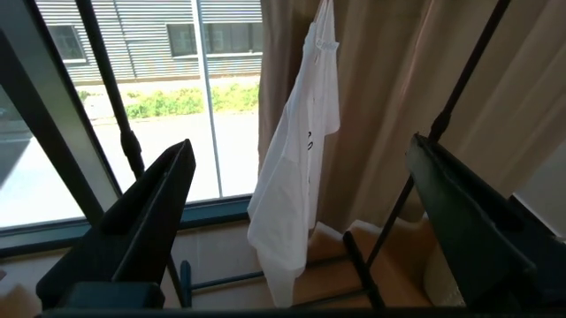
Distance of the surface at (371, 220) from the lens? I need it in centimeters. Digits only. 145.2
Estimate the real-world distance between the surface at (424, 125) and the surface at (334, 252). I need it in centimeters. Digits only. 70.1
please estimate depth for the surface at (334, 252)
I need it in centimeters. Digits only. 136.0
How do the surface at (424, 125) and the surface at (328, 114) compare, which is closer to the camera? surface at (328, 114)
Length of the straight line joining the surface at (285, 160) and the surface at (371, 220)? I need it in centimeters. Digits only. 119.8
